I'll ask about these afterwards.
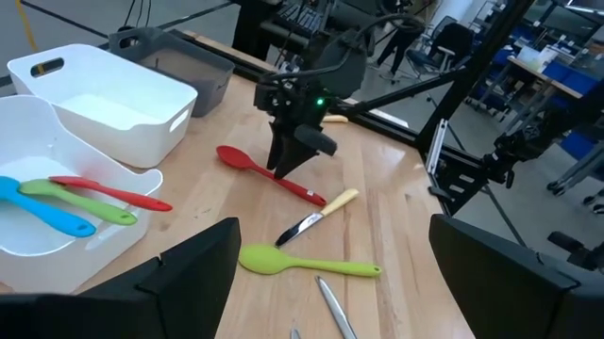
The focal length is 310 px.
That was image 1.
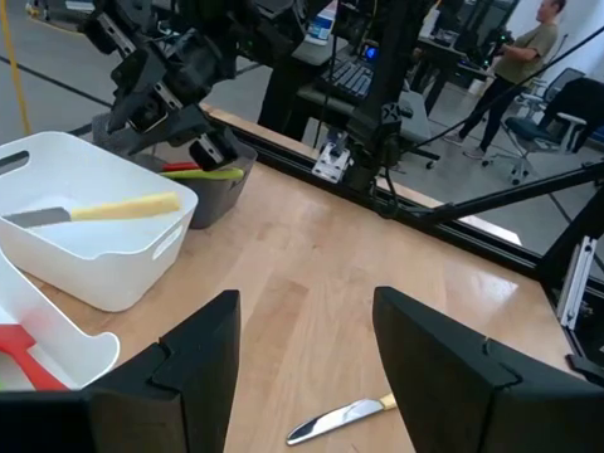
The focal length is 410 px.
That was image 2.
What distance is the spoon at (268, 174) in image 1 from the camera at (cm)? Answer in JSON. {"estimate_cm": 50.0}
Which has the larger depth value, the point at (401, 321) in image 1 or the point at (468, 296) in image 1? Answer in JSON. {"estimate": "point at (401, 321) in image 1"}
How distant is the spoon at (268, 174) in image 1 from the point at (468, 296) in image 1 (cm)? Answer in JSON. {"estimate_cm": 42.9}
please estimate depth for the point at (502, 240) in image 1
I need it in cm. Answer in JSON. {"estimate_cm": 8.1}
